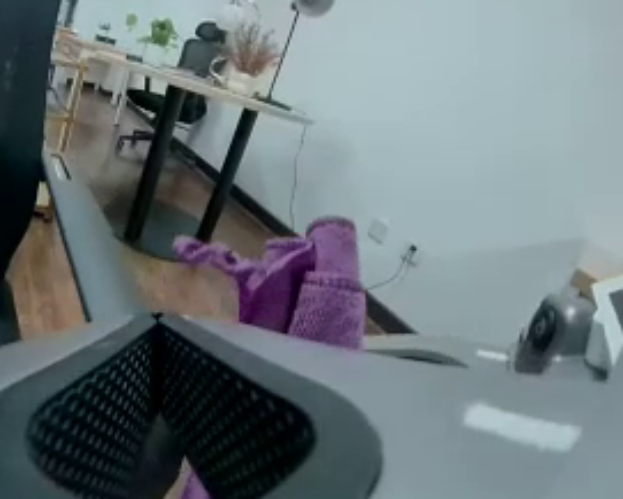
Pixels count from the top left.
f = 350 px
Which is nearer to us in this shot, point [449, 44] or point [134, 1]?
Point [449, 44]

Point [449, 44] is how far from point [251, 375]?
~1.78 m

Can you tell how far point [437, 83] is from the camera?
~1.53 m

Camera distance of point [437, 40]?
~1.50 m

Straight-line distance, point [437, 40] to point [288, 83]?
~0.94 m

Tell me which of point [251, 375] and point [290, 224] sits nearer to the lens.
Point [251, 375]

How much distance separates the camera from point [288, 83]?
~2.07 m

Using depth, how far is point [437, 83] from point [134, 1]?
~4.33 m

